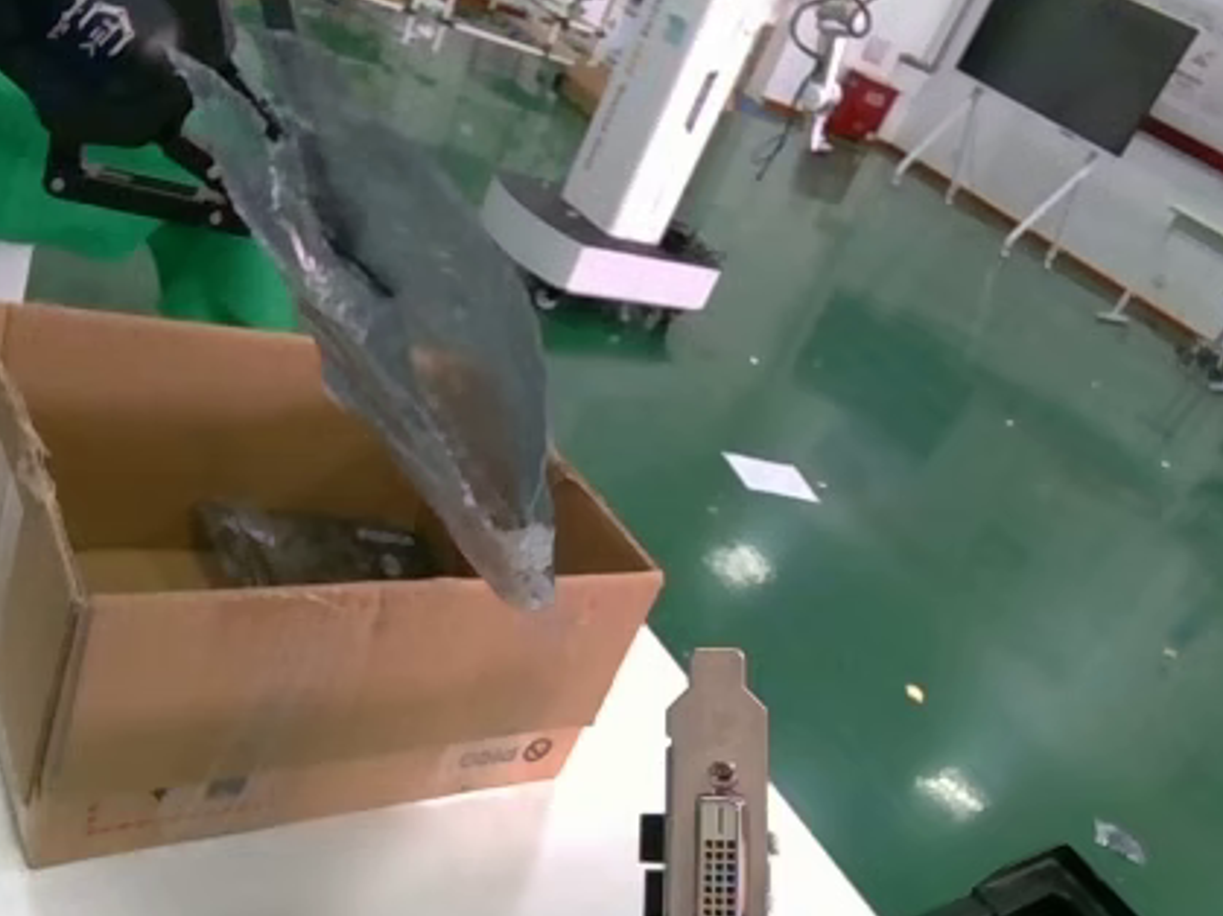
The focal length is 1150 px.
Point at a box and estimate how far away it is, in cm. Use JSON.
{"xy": [164, 707], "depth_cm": 50.0}
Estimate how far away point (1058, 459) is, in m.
4.225
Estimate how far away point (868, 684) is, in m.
2.386
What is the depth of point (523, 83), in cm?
567.5
